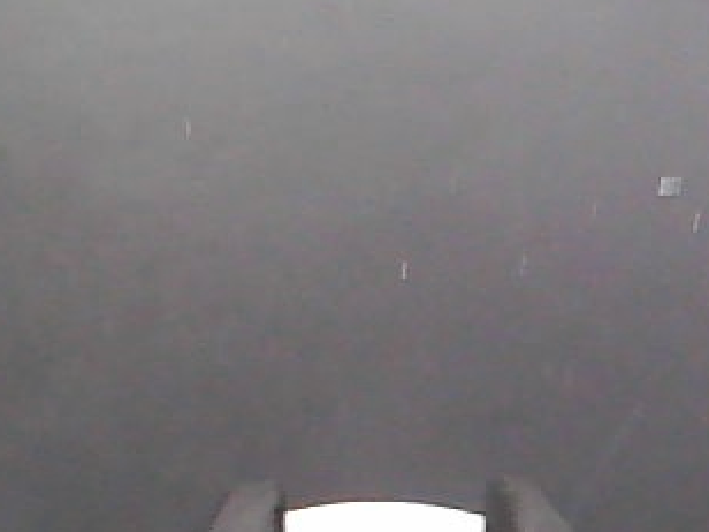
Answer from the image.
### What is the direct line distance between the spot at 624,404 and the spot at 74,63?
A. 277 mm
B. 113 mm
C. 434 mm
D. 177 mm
A

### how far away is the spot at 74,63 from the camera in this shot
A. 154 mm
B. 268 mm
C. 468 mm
C

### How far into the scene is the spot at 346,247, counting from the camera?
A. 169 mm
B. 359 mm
B

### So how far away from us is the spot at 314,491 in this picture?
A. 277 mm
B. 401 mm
A

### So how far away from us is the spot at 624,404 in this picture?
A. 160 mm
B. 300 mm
B

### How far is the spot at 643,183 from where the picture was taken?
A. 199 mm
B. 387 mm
B

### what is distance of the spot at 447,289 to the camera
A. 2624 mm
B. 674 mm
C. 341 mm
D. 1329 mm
C

